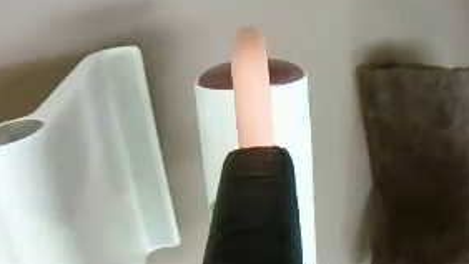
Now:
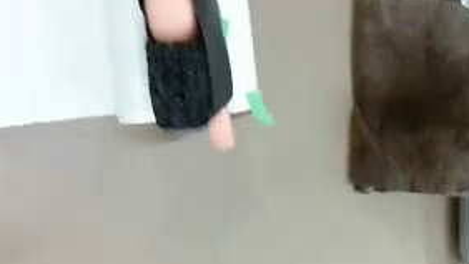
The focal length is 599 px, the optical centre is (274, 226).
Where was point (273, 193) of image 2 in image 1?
out of view
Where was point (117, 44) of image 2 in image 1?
out of view
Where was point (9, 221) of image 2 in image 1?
out of view
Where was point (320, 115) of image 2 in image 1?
[324, 205]
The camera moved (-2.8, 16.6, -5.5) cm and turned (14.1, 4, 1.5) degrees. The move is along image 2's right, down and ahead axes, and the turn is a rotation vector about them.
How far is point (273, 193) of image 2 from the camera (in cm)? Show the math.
Match in image 1: out of view, so can't triangulate
Estimated depth ≈ 42.2 cm
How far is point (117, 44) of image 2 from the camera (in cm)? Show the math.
Match in image 1: out of view, so can't triangulate
Estimated depth ≈ 23.8 cm
